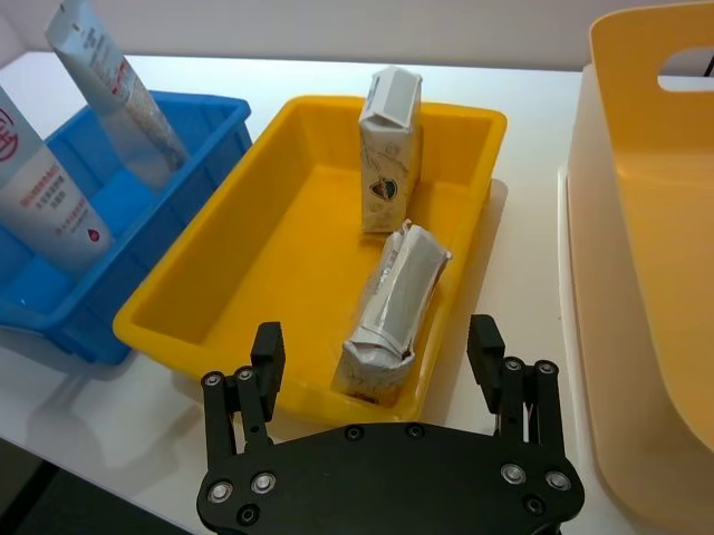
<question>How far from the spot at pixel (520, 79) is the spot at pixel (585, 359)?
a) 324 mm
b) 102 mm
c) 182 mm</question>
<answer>a)</answer>
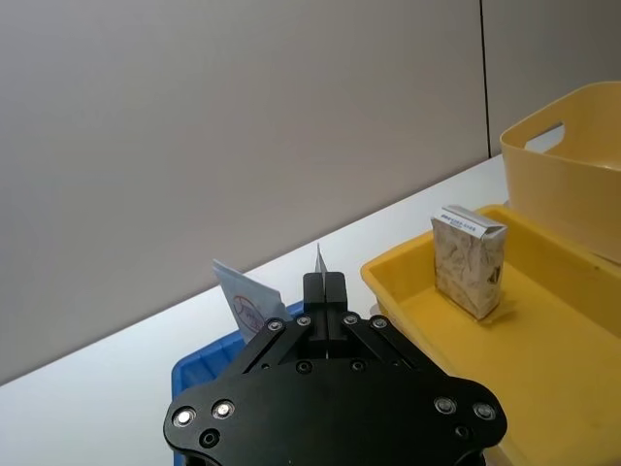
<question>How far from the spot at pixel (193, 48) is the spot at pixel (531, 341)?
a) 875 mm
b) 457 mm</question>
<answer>b)</answer>
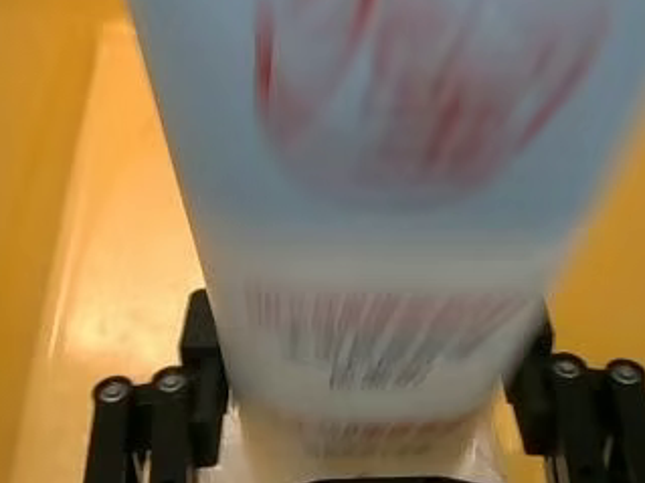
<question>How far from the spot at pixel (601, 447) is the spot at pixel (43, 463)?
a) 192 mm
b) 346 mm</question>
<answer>a)</answer>
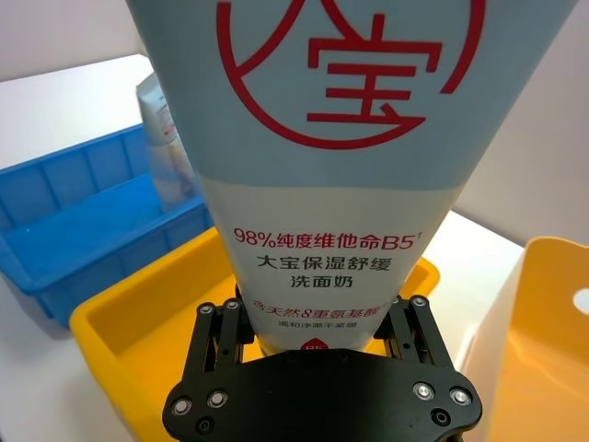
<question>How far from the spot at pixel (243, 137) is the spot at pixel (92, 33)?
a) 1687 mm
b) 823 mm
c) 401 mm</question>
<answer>b)</answer>
